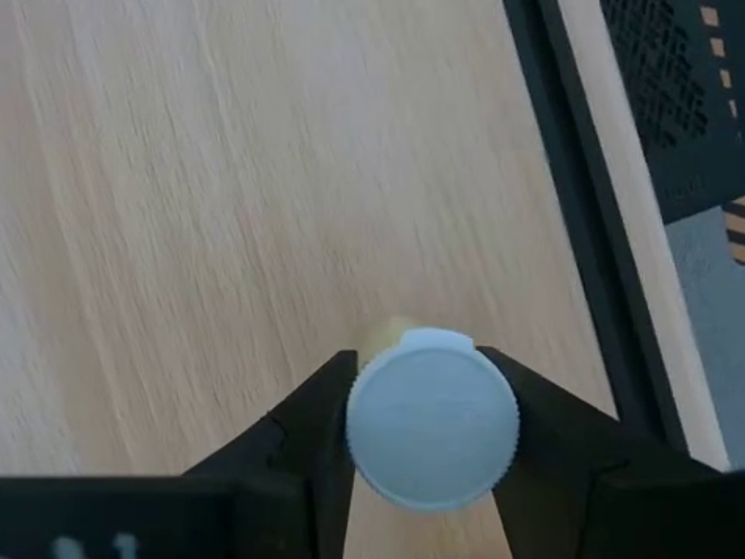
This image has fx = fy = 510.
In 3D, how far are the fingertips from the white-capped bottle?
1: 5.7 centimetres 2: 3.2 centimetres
2: 3.2 centimetres
